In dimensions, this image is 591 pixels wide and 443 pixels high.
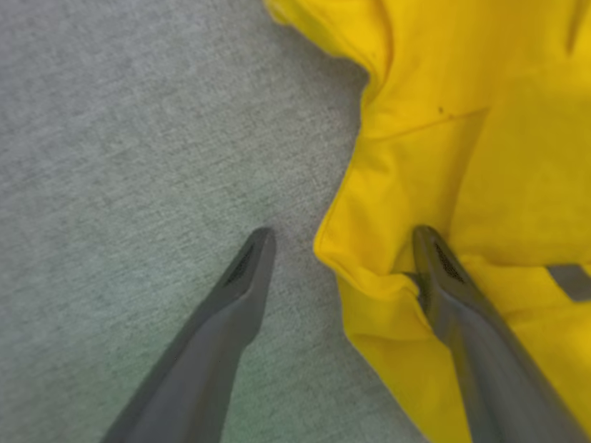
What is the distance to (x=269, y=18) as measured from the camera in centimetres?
10.3

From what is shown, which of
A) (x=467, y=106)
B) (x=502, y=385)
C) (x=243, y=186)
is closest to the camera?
(x=502, y=385)

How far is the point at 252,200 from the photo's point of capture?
11.0cm

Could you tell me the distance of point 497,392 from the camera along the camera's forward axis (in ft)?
0.194

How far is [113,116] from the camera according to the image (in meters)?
0.110

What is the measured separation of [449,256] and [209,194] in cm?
7.3

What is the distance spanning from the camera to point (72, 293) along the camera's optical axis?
0.376 ft

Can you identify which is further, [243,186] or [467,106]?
[243,186]

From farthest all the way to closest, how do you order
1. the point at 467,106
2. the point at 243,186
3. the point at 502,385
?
the point at 243,186, the point at 467,106, the point at 502,385

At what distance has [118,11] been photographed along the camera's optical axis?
105 mm

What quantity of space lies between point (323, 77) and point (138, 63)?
5.6 cm

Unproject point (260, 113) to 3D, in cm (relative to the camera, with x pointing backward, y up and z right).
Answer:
(-10.6, 3.3, -1.0)

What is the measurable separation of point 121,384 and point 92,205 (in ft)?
0.188

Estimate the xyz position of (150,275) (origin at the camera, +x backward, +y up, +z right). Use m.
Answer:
(-0.114, -0.017, -0.045)

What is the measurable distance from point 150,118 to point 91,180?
1.04 inches

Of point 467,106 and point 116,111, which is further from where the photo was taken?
point 116,111

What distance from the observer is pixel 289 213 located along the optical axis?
11.0cm

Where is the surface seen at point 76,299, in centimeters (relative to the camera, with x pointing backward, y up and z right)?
(-11.4, -2.4, -6.8)

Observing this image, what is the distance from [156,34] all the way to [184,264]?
0.070m

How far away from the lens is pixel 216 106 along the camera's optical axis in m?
0.107

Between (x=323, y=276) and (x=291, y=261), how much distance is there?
0.036 feet

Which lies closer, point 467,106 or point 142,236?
point 467,106

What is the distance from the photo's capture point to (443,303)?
0.258 feet
